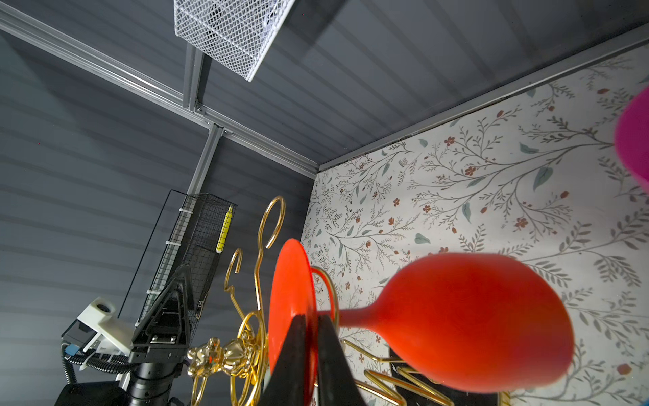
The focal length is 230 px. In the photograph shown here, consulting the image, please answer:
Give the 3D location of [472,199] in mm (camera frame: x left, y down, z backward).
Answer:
(-254, 2, -359)

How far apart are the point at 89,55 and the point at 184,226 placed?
0.472 meters

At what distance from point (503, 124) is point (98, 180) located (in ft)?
2.902

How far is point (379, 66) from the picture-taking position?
422 millimetres

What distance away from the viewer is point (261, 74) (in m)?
0.520

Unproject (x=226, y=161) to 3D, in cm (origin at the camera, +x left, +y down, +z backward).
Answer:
(28.5, -11.4, -75.7)

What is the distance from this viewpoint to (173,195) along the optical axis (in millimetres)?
670

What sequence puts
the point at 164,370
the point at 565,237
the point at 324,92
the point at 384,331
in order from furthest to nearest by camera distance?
the point at 324,92
the point at 164,370
the point at 565,237
the point at 384,331

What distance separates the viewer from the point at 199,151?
71.9cm

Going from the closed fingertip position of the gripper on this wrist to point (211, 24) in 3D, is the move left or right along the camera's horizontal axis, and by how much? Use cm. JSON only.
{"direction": "left", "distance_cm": 11.9}

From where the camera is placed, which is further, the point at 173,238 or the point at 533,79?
the point at 173,238

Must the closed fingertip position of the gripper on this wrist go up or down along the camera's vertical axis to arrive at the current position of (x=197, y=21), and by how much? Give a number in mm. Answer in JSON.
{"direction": "up", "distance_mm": 247}

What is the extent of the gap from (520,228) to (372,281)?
10.45 inches

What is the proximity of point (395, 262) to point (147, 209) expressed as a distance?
65.6 cm

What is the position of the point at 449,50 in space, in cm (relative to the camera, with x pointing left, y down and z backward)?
(-22.0, -22.1, -36.4)

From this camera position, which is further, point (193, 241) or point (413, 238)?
point (193, 241)

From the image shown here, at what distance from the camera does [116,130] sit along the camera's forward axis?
616mm

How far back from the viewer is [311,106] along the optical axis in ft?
1.902

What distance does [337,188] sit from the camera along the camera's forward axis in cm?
70.8

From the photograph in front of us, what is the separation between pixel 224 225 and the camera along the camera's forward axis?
0.589 m

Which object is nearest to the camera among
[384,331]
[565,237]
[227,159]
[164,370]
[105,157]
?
[384,331]

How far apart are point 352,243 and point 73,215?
68.8 cm

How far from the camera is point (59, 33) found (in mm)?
549

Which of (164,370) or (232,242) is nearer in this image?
(164,370)

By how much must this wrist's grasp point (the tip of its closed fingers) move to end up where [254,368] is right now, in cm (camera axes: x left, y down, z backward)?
(4.5, 7.7, -8.6)

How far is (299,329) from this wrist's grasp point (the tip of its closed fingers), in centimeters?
1.3

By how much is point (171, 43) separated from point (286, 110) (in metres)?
0.283
